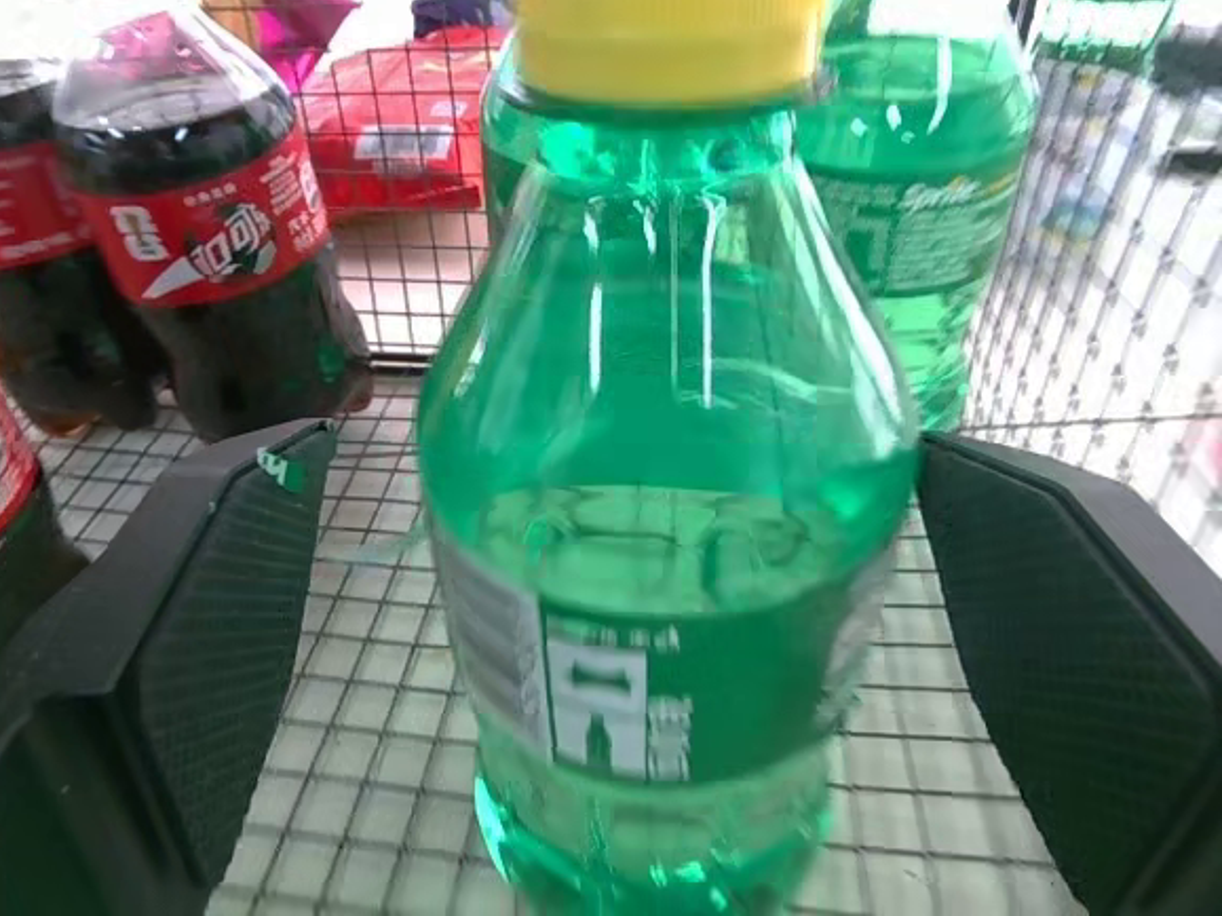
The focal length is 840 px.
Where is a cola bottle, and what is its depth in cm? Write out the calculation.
Location: (182, 150)
Endpoints: (74, 190), (299, 123)
Size in pixels = √((299 − 74)² + (190 − 123)²) = 235 px
Actual size ≈ 5.8 cm
Depth = focal length × actual size / size in pixels = 840 × 5.8 / 235 = 20.7 cm
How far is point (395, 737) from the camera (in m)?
0.192
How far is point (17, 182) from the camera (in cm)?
22.2
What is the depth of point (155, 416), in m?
0.288
